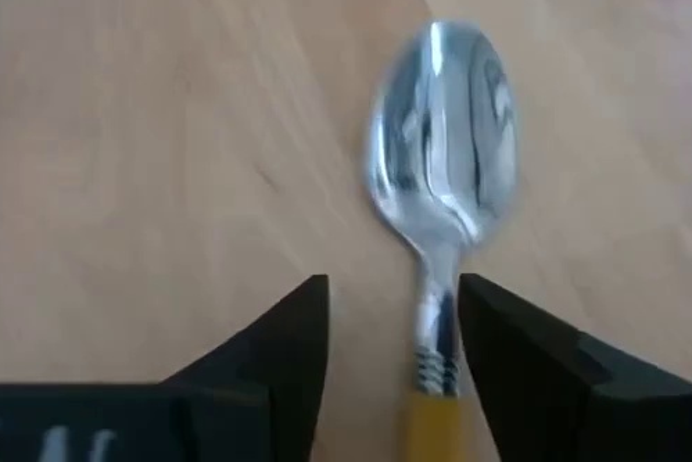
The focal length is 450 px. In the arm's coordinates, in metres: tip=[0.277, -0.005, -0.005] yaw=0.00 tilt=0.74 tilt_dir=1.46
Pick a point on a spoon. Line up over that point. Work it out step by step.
Spoon: pixel (440, 151)
Going straight down, the gripper lands at: (390, 293)
Gap right in the image ≈ 0.010 m
Gap up in the image ≈ 0.031 m
Image right, in the arm's axes = (cos(yaw), sin(yaw)) = (cos(0.00), sin(0.00)) = (1.000, 0.000)
Image up, in the arm's axes = (-sin(yaw), cos(yaw)) = (0.000, 1.000)
Move = gap right × image right + gap up × image up = 0.010 × (1.000, 0.000) + 0.031 × (0.000, 1.000) = (0.010, 0.031) m
New position = tip + move = (0.277, -0.005) + (0.010, 0.031) = (0.287, 0.026) m
Length of the move = √(0.010² + 0.031²) = 0.033 m
Lined up already (within 0.02 m)? 0.033 ≥ 0.02, so no
